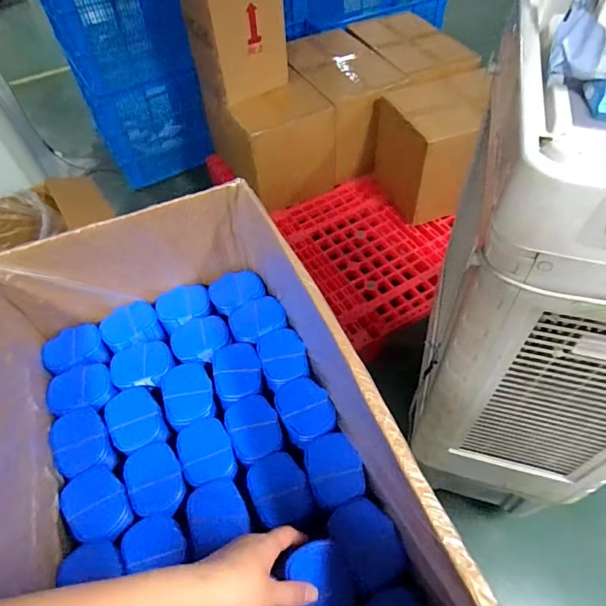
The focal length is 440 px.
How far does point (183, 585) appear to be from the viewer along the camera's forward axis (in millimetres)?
339

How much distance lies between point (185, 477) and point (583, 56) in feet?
2.323

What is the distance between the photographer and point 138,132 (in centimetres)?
206.5

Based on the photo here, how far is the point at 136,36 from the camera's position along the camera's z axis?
187.6cm

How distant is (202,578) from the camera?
34.9 cm

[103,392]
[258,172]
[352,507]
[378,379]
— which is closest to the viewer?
[352,507]

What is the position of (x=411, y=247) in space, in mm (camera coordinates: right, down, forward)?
(408, -209, 1644)

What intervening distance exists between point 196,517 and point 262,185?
1316 millimetres

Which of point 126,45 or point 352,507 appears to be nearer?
point 352,507

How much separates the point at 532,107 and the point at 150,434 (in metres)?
0.587

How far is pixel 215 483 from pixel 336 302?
102.5cm

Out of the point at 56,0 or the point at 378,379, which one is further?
the point at 56,0

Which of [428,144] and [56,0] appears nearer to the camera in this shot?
[428,144]

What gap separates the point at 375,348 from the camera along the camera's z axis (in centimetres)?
138.0

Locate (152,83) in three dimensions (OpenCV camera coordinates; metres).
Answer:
(-0.689, -1.008, 2.005)

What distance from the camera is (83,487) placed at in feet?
1.694

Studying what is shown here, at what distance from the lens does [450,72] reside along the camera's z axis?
164.4 centimetres

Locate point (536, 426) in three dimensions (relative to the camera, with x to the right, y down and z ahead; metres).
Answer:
(0.408, 0.215, 0.763)

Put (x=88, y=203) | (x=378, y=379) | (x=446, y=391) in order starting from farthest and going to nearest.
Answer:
1. (x=88, y=203)
2. (x=378, y=379)
3. (x=446, y=391)

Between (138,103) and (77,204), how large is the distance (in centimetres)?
60.0

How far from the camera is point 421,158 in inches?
59.46

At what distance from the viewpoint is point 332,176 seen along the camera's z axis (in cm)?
180.8

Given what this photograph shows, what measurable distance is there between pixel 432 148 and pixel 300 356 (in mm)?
1133
